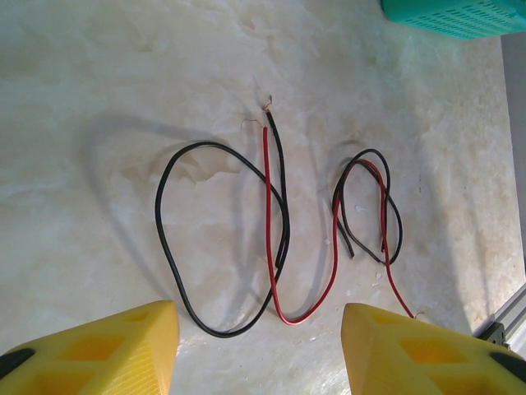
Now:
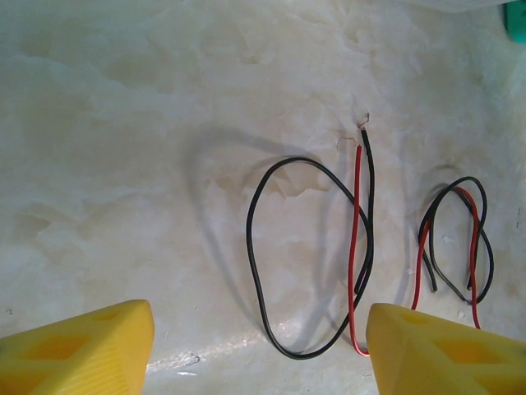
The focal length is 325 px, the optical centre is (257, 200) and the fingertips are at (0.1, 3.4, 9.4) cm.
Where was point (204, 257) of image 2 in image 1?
[115, 249]
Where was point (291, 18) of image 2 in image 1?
[183, 5]
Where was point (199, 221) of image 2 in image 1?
[105, 214]
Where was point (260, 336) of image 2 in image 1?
[185, 321]
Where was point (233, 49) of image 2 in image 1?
[124, 37]
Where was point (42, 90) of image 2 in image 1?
out of view
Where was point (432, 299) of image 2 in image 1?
[351, 264]
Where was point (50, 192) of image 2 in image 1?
out of view
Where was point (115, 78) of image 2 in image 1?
out of view
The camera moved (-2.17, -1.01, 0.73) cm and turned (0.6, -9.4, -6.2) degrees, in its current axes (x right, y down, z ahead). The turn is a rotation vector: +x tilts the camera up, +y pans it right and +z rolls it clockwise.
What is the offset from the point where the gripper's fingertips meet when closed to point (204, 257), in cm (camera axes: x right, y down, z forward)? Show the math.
Match in image 1: (115, 249)
Lens distortion: small
Without the rotation = (115, 249) rotated by (-0.6, 9.4, 6.2) degrees = (170, 238)
Disparity in x = 170 - 204 = -34 px
Pixels from centre = 170 - 257 = -87 px
Depth = (focal length · move right - pixels from centre · move ahead) / disparity = (325 · (-2.17) - (-87) · 0.73) / (-34) = (-705.25 - (-63.51)) / (-34) = -641.74 / (-34) = 18.9 cm
Right of the camera = (x - centre x) · depth / focal length = (204 - 257) · 18.9 / 325 = -3.1 cm
Down from the camera = (y - centre y) · depth / focal length = (257 - 200) · 18.9 / 325 = 3.3 cm
Offset = (right, down, depth) - fingertips = (-3.1, 3.3, 18.9) - (0.1, 3.4, 9.4) = (-3.2, -0.1, 9.5) cm
Would closing now pinch that exact spot? no
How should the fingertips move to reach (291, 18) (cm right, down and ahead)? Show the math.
Match in image 1: (183, 5)
Lens distortion: small
Without the rotation = (183, 5) rotated by (-0.6, 9.4, 6.2) degrees = (258, 9)
Disparity in x = 258 - 291 = -33 px
Pixels from centre = 258 - 257 = 1 px
Depth = (focal length · move right - pixels from centre · move ahead) / disparity = (325 · (-2.17) - 1 · 0.73) / (-33) = (-705.25 - 0.73) / (-33) = -705.98 / (-33) = 21.4 cm
Right of the camera = (x - centre x) · depth / focal length = (291 - 257) · 21.4 / 325 = 2.2 cm
Down from the camera = (y - centre y) · depth / focal length = (18 - 200) · 21.4 / 325 = -12.0 cm
Offset = (right, down, depth) - fingertips = (2.2, -12.0, 21.4) - (0.1, 3.4, 9.4) = (2.1, -15.4, 12.0) cm
Would closing now pinch that exact spot? no
